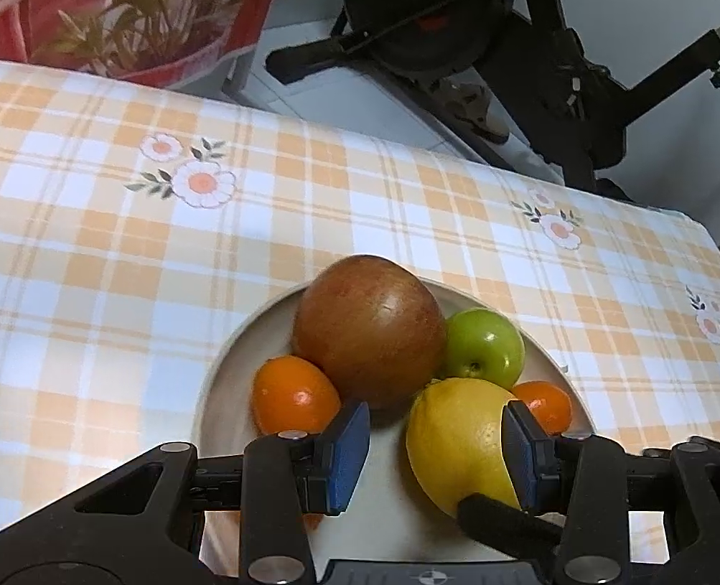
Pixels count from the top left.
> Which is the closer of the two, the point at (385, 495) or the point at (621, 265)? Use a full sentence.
The nearer to the camera, of the point at (385, 495) and the point at (621, 265), is the point at (385, 495).
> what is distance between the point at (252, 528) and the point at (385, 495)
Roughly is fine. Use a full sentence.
A string stretched from the point at (252, 528) to the point at (385, 495) would measure 16 centimeters.
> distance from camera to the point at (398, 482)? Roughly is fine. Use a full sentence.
The point at (398, 482) appears at a camera distance of 23 centimeters.
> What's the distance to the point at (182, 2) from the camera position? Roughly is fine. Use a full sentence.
The point at (182, 2) sits 66 centimeters from the camera.
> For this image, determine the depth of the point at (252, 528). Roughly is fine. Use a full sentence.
The point at (252, 528) has a depth from the camera of 7 centimeters.
